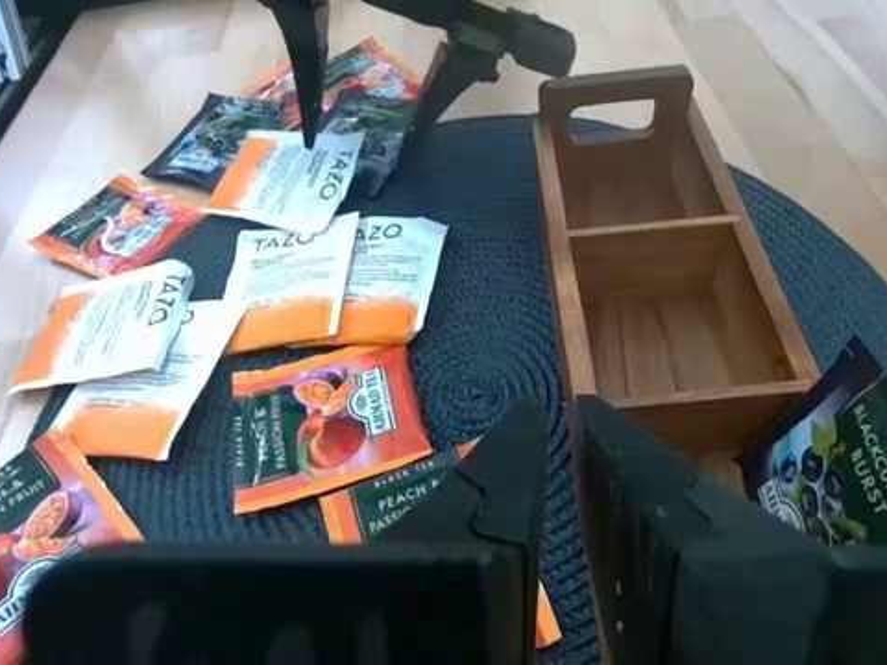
<question>Reading the camera's view from left to right, is the gripper reached after the orange peach sachet near x=122, y=414?
[1] no [2] yes</question>
<answer>[2]</answer>
<question>Which half of the photo should I crop off to remove the orange peach sachet near x=122, y=414, left or right?
[1] left [2] right</question>
<answer>[1]</answer>
